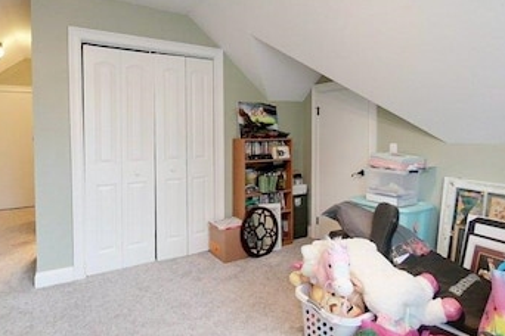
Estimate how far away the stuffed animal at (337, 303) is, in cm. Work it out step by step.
Endpoints: (310, 298), (364, 304)
Actual size ≈ 28.3 cm
Apparent size = √((364 - 310)² + (304 - 298)²) = 54 px
Focal length ≈ 330 px
Distance = focal length × actual size / apparent size = 330 × 28.3 / 54 = 172.9 cm
